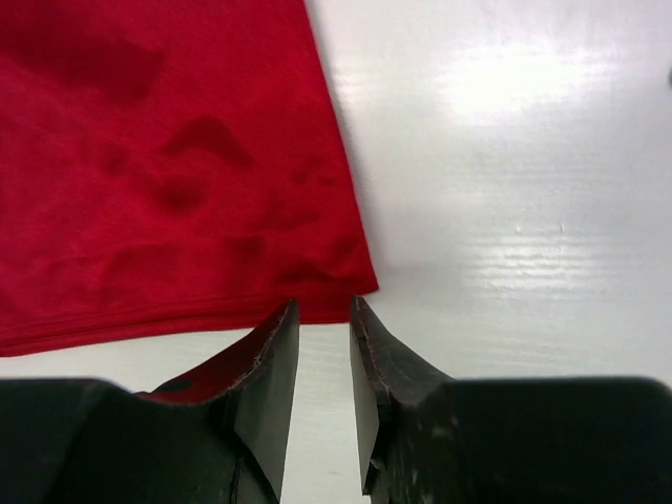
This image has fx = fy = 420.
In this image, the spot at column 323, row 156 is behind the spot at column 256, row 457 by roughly 9.3 centimetres.
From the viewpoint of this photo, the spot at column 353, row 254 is 18.3 centimetres away.
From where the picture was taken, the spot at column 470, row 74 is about 15.6 centimetres away.
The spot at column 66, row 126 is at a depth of 18.6 centimetres.
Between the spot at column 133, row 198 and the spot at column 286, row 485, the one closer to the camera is the spot at column 133, row 198.
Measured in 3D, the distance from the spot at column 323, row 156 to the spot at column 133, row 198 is 9.2 centimetres.
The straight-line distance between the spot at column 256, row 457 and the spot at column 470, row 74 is 14.7 centimetres.
